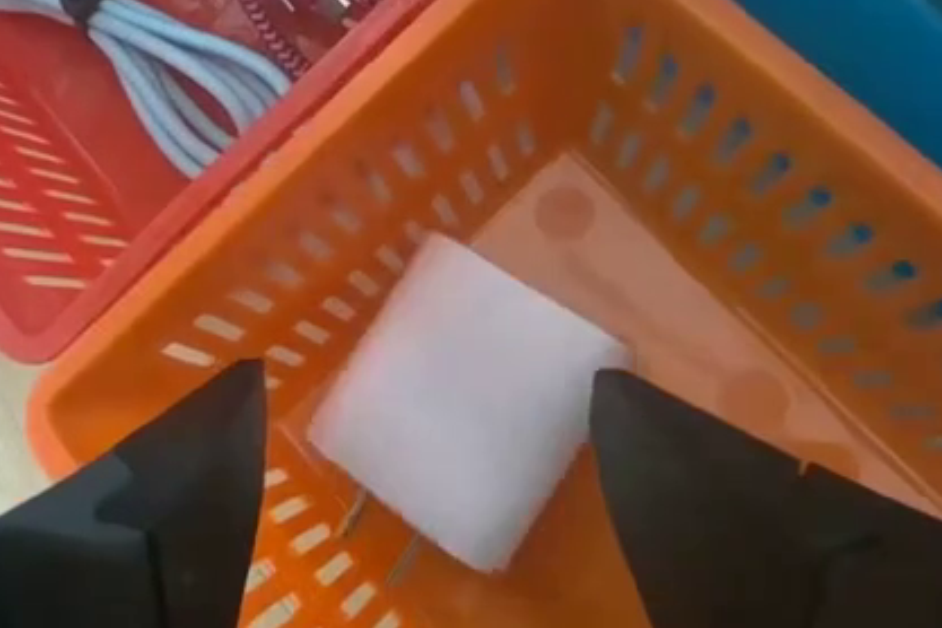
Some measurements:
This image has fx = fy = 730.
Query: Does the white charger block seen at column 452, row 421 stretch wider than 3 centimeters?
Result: yes
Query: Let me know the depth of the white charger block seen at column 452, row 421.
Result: approximately 12.2 centimeters
